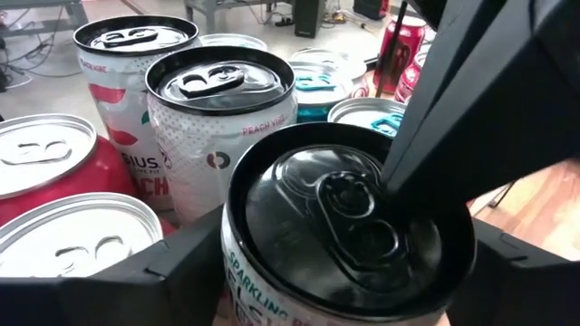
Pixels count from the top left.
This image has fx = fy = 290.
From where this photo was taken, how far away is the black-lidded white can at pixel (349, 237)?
Approximately 6.9 centimeters

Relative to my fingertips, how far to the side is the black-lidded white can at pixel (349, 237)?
Right by 0.4 centimeters

